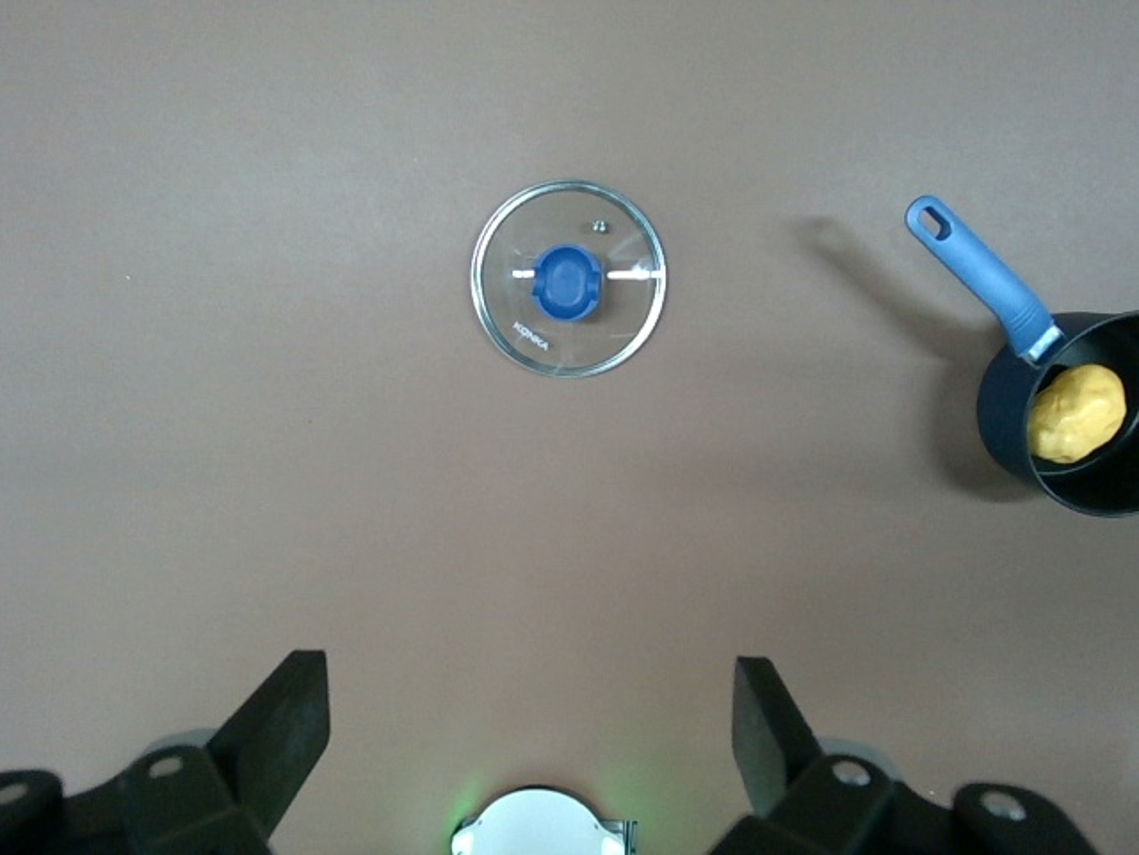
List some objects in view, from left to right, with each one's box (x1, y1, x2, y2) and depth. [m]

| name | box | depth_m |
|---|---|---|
| glass pot lid | [472, 180, 666, 376] | 0.562 |
| blue saucepan | [906, 196, 1139, 517] | 0.546 |
| yellow potato | [1027, 363, 1127, 463] | 0.583 |

